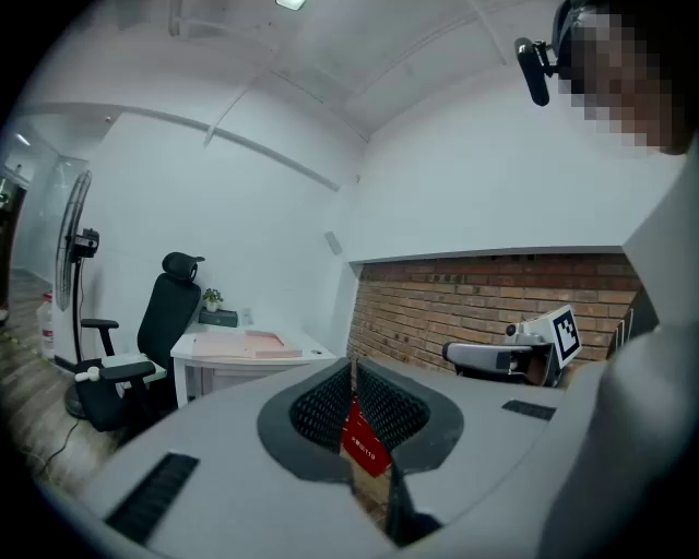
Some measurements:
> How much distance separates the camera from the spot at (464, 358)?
Around 14.0 centimetres.
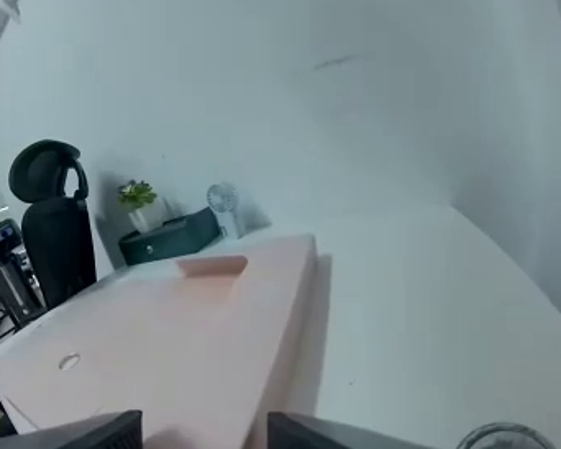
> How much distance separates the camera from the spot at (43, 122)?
Around 73.0 centimetres.
